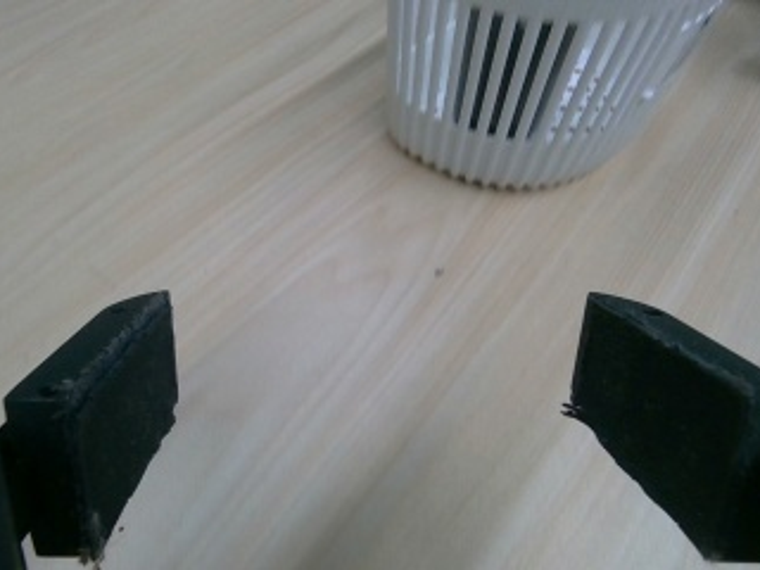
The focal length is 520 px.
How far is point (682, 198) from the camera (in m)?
0.23
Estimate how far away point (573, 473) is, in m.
0.17
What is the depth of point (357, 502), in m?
0.16
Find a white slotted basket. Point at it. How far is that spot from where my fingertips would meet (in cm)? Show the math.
Where the fingertips would meet: pixel (374, 319), depth ~ 11.4 cm
White slotted basket: pixel (528, 86), depth ~ 19.4 cm
Ahead = object depth - fingertip depth = 19.4 - 11.4 = 8.0 cm
Right of the fingertips ~ 6.5 cm
Down from the fingertips ~ -8.3 cm
Total distance = sqrt(ahead**2 + right**2 + down**2) = sqrt(8.0**2 + 6.5**2 + (-8.3)**2) = 13.2 cm
